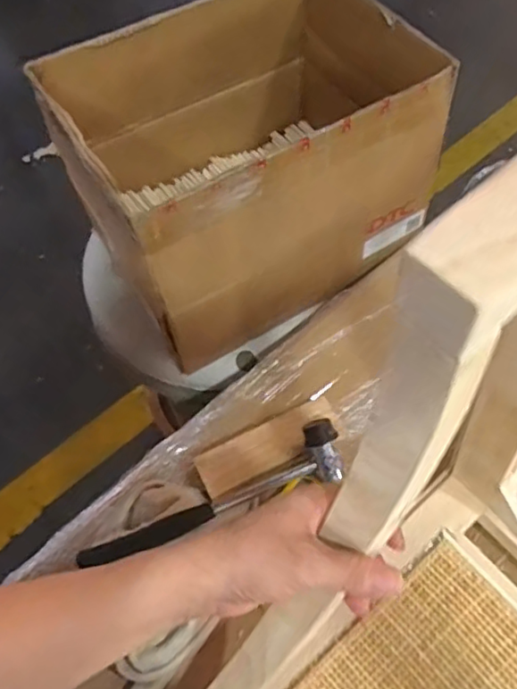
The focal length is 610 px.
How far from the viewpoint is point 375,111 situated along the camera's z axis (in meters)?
0.617

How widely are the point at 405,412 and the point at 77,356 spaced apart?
138.6 centimetres

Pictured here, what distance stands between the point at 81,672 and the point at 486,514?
0.380 m

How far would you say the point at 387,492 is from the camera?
1.206 feet

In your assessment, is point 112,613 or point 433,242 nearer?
point 433,242

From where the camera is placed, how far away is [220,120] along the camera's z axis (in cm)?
89.3

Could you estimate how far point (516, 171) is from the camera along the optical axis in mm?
249

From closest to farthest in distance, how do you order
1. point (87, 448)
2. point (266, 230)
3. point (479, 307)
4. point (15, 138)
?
point (479, 307) → point (266, 230) → point (87, 448) → point (15, 138)

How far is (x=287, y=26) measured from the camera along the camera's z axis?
0.810 metres

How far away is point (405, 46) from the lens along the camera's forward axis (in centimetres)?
69.7

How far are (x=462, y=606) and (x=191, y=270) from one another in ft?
1.348

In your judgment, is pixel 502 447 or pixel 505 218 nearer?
pixel 505 218

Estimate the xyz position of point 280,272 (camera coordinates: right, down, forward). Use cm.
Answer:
(2.7, -8.7, 73.5)

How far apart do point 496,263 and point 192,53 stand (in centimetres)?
66.3

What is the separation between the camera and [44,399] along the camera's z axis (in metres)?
1.565

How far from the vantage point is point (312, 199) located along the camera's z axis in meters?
0.668

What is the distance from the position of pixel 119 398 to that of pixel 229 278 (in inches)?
38.63

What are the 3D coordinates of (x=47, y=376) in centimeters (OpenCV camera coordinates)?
(-54.3, 8.1, 157.4)

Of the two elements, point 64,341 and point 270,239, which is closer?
point 270,239

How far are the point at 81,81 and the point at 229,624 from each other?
2.000 ft

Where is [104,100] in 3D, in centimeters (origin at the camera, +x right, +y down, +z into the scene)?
(-18.7, -29.8, 73.8)

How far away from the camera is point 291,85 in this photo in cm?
91.3

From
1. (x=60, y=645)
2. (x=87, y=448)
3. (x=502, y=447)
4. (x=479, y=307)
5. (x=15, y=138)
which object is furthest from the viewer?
(x=15, y=138)
